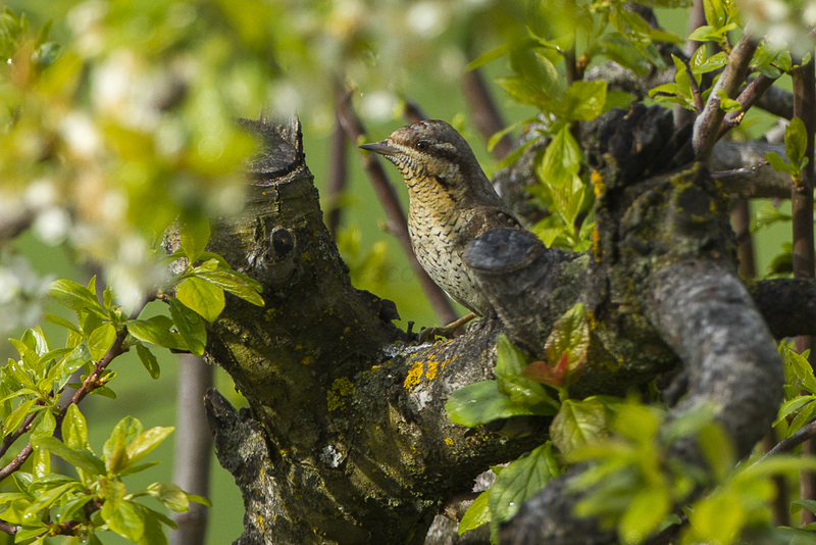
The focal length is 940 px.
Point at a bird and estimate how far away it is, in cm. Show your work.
Pixel: (446, 205)
Edge pixels: (419, 121), (480, 315)
Apparent size = √((480 - 419)² + (315 - 121)²) = 203 px
Actual size ≈ 7.5 cm
Depth = focal length · actual size / apparent size = 940 · 7.5 / 203 = 34.7 cm
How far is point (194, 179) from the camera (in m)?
0.163
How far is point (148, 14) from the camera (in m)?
0.165
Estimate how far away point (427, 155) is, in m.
0.348
